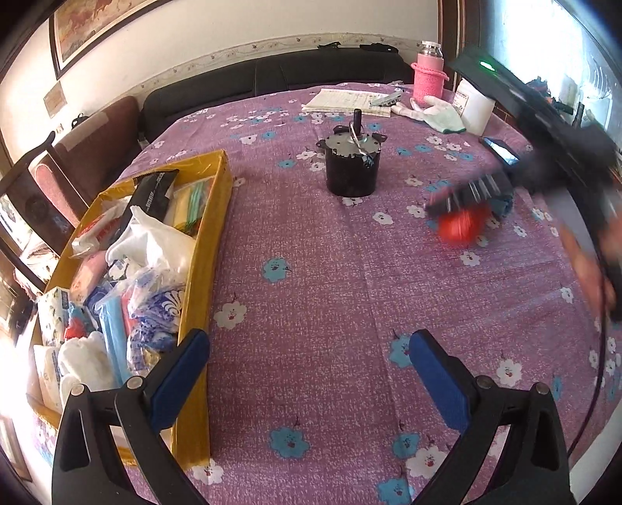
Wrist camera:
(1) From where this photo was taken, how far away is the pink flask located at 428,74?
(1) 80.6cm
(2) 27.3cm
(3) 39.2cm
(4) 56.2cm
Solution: (3) 39.2cm
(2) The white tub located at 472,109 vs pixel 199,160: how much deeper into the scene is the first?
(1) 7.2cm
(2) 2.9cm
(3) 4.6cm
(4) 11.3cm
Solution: (3) 4.6cm
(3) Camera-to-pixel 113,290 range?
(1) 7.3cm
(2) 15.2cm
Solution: (2) 15.2cm
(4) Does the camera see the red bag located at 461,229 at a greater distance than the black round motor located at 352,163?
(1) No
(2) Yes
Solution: (1) No
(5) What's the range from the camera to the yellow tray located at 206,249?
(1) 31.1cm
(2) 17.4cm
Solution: (2) 17.4cm
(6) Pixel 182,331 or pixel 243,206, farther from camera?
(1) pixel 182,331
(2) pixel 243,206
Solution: (2) pixel 243,206
